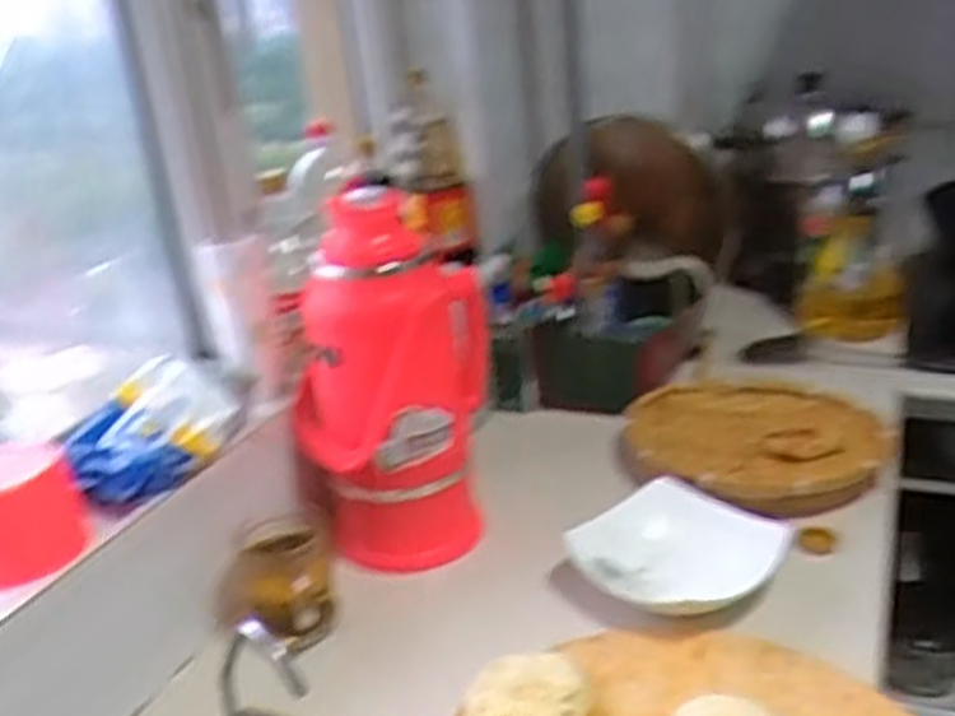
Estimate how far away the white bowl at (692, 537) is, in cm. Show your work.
Edge pixels: (563, 541), (792, 528)
Physical size ≈ 22.2 cm
Size in the image = √((792 - 563)² + (541 - 528)²) = 229 px
Focal length ≈ 970 px
Depth = focal length × physical size / size in the image = 970 × 22.2 / 229 = 94.0 cm
